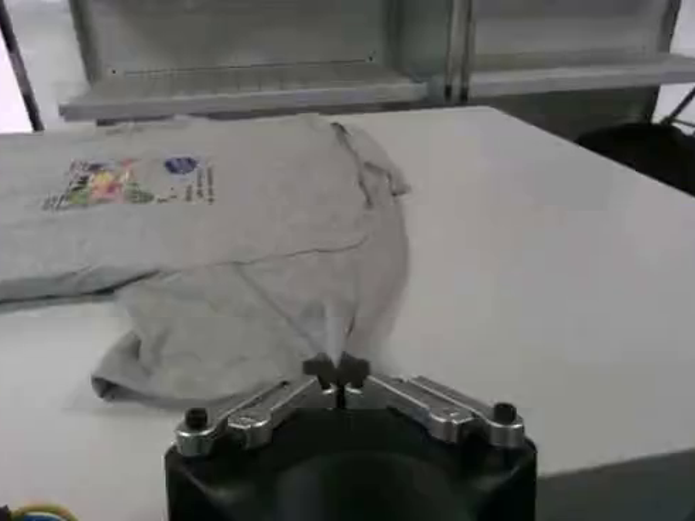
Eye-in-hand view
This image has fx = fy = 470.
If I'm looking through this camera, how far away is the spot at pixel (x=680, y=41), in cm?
170 centimeters
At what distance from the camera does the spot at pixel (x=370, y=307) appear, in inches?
11 inches
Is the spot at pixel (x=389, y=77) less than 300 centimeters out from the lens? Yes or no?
yes
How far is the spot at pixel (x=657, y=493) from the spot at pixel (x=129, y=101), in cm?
121 centimeters
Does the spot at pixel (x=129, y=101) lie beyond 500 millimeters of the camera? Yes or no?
yes
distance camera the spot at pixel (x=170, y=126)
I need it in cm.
61 centimeters
